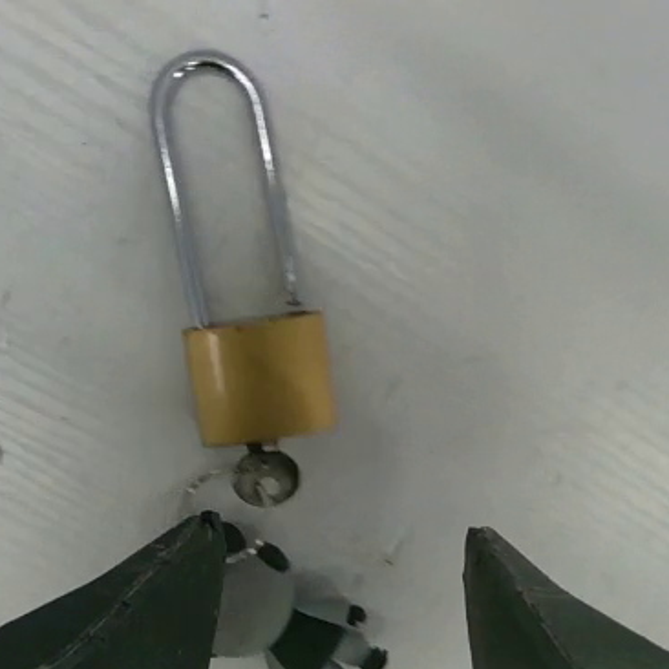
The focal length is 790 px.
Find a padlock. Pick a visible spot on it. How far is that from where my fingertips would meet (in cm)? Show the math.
Where the fingertips would meet: pixel (339, 538), depth ≈ 14.9 cm
Padlock: pixel (260, 375), depth ≈ 17.2 cm
Forward = object depth - fingertip depth = 17.2 - 14.9 = 2.3 cm
Right of the fingertips ≈ -1.8 cm
Down from the fingertips ≈ -3.3 cm
Total distance = √(forward² + right² + down²) = √(2.3² + (-1.8)² + (-3.3)²) = 4.4 cm
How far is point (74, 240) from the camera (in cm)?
16.6
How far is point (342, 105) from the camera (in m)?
0.170
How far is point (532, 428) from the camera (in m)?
0.202
